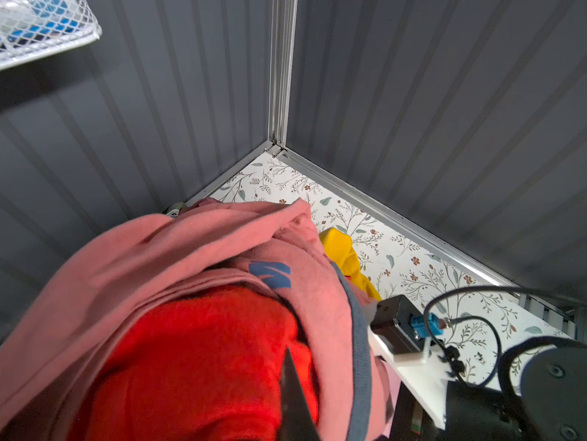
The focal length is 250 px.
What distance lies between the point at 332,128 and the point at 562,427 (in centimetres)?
55.6

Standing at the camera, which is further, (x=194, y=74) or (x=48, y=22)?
(x=194, y=74)

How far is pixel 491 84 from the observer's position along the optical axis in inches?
15.59

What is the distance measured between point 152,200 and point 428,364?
1.620ft

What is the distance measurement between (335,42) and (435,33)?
170 mm

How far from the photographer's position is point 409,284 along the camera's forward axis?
48.3 cm

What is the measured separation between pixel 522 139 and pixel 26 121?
0.679 metres

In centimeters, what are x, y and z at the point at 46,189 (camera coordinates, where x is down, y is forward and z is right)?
(-3.9, 30.9, -34.1)

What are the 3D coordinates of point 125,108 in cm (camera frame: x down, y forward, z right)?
(-15.5, 34.6, -25.1)

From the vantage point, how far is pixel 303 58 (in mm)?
543

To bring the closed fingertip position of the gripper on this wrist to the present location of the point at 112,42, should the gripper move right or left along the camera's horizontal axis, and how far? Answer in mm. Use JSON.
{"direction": "left", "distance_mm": 221}

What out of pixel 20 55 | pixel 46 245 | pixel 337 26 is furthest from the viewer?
pixel 337 26

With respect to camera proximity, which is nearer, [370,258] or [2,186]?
[2,186]

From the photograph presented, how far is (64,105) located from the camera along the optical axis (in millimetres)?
283

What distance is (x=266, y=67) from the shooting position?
0.554 m

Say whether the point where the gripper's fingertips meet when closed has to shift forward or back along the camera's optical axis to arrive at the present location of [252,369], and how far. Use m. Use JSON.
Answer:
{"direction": "back", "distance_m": 0.022}

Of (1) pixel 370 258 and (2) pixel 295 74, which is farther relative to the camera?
(2) pixel 295 74

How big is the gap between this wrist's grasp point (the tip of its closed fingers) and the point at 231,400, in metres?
0.031

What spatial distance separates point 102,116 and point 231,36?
0.259 metres

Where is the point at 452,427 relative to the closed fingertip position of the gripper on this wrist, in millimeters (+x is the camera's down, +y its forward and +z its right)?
(102, 113, 133)

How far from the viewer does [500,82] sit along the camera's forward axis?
389 millimetres

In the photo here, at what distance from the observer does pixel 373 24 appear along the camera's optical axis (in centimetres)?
43.3

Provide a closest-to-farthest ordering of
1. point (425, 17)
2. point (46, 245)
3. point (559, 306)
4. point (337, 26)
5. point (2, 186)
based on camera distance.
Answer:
point (2, 186), point (46, 245), point (425, 17), point (337, 26), point (559, 306)

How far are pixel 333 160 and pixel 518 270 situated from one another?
439 mm

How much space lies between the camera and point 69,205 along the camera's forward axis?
34.4cm

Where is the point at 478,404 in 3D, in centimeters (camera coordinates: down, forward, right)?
(13.3, 20.6, 14.2)

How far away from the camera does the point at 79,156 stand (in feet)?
1.062
